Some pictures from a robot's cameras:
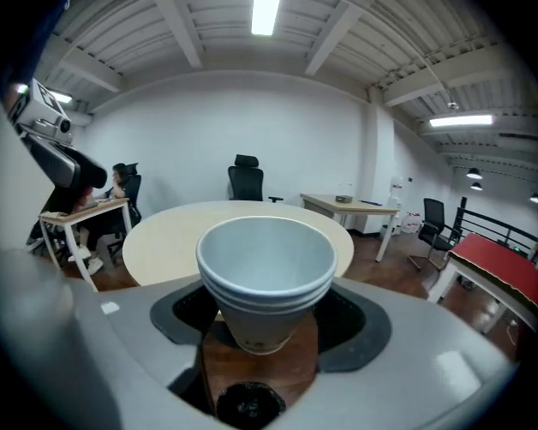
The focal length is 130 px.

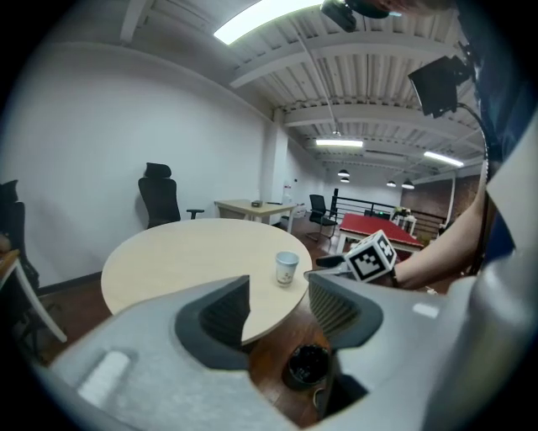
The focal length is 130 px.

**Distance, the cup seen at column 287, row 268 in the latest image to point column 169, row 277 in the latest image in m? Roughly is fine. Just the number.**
0.4

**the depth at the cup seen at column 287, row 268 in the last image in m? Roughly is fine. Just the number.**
0.3

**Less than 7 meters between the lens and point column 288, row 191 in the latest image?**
yes

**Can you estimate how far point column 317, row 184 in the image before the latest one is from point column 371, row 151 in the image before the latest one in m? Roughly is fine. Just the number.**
1.1

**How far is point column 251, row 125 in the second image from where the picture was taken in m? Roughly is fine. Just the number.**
2.0

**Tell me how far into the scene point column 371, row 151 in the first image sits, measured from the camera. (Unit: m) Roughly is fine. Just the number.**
1.6

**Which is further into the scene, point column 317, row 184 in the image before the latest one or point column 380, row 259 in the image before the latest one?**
point column 317, row 184 in the image before the latest one

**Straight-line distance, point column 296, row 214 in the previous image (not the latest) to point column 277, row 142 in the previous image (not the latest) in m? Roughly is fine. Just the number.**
1.3

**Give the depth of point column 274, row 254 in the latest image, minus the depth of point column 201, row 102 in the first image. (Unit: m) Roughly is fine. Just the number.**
-0.7

